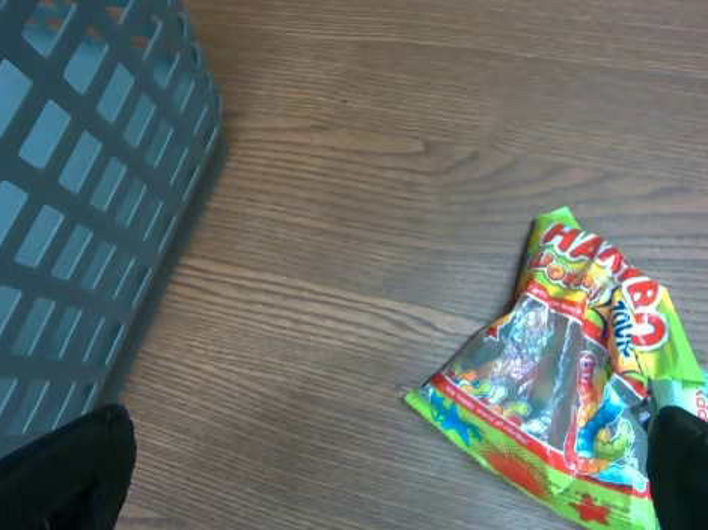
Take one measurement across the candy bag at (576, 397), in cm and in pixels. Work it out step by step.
True span ≈ 13.5 cm
Opposite edges: (513, 484), (659, 286)
Apparent span = sqrt((659 - 513)^2 + (484 - 286)^2) = 246 px
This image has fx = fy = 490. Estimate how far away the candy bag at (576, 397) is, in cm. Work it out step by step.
Depth = focal length * true span / apparent span = 490 * 13.5 / 246 = 26.9 cm
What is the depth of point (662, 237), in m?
0.325
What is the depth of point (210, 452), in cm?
30.8
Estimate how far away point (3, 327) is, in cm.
19.9
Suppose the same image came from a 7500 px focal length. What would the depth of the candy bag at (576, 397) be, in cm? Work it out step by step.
Depth = focal length * true span / apparent span = 7500 * 13.5 / 246 = 411.6 cm
